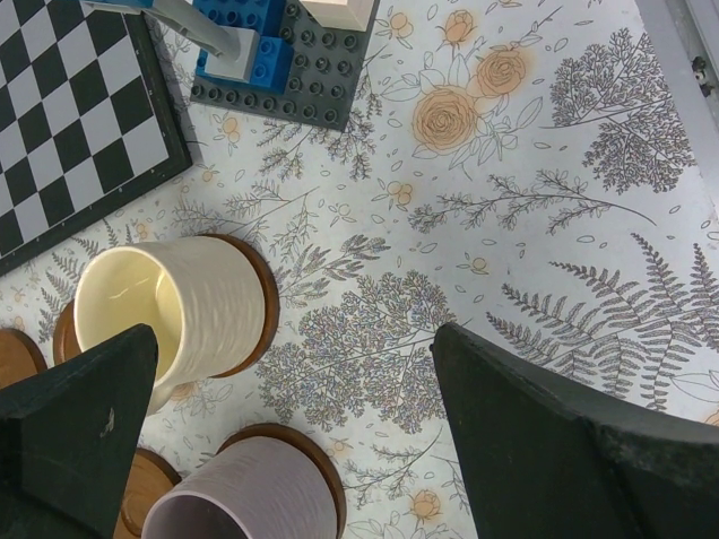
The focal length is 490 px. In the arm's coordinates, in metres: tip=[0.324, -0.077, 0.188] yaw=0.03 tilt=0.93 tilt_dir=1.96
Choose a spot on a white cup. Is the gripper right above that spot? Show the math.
White cup: at (178, 285)
Going straight down, the gripper lands at: (419, 296)
Gap right in the picture ≈ -0.115 m
Gap up in the picture ≈ 0.009 m
Picture right, in the arm's axes = (cos(yaw), sin(yaw)) = (cos(0.03), sin(0.03)) = (1.000, 0.030)
Picture up, in the arm's axes = (-sin(yaw), cos(yaw)) = (-0.030, 1.000)
Move = gap right × picture right + gap up × picture up = -0.115 × (1.000, 0.030) + 0.009 × (-0.030, 1.000) = (-0.115, 0.006) m
Target = tip + move = (0.324, -0.077) + (-0.115, 0.006) = (0.209, -0.071) m
Length of the move = √((-0.115)² + 0.006²) = 0.115 m
Lined up (within 0.02 m)? 0.115 ≥ 0.02, so no
